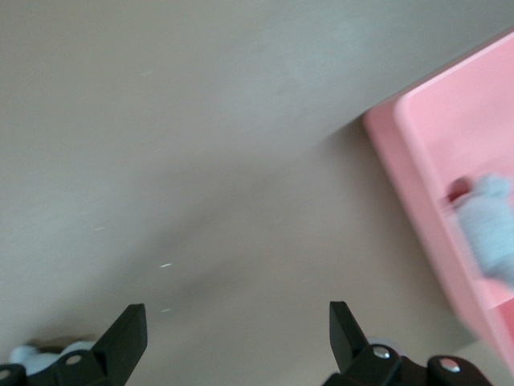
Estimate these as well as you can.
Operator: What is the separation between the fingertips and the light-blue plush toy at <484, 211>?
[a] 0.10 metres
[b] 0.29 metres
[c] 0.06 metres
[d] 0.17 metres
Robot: b
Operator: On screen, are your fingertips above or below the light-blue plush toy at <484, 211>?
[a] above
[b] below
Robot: b
